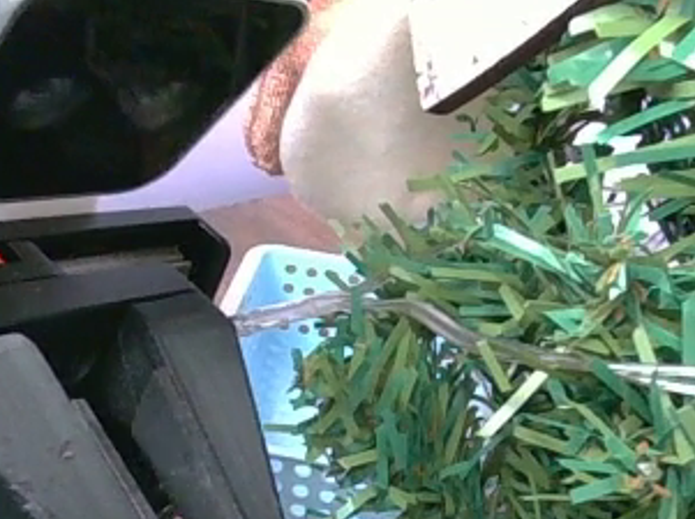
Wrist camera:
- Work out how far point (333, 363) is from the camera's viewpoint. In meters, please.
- 0.15 meters or so.
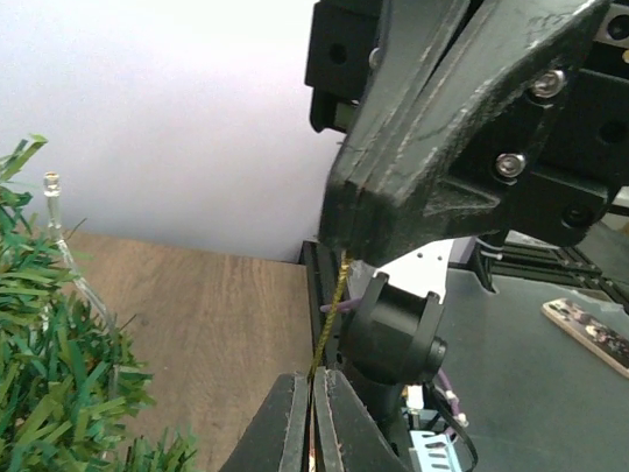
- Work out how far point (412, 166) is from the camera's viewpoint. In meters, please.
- 0.07 meters or so.
